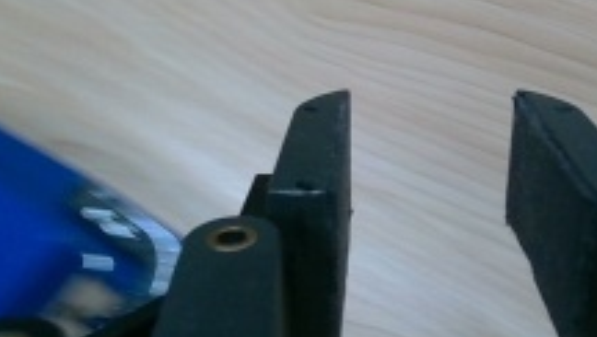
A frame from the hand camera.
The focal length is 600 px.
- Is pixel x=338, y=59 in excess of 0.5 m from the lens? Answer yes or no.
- no
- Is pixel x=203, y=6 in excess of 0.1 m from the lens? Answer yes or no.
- yes
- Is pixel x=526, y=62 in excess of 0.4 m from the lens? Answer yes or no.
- no
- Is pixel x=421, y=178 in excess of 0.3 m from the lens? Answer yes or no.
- no
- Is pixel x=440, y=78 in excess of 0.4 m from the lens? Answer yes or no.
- no
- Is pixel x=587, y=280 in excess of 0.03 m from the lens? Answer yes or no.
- yes
